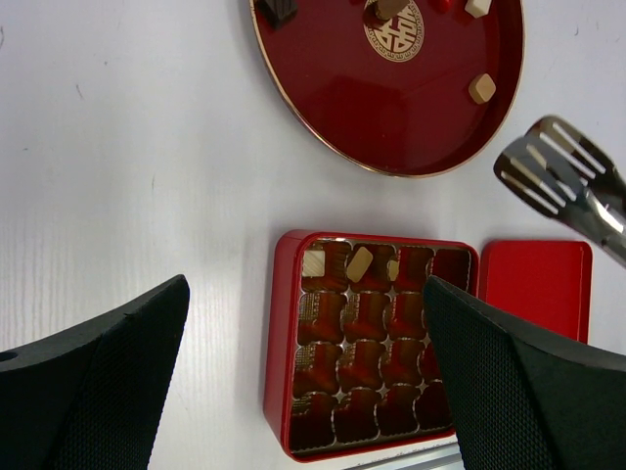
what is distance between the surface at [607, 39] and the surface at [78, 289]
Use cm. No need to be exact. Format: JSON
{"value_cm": 67}

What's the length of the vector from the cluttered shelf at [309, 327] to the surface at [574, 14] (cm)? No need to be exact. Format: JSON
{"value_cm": null}

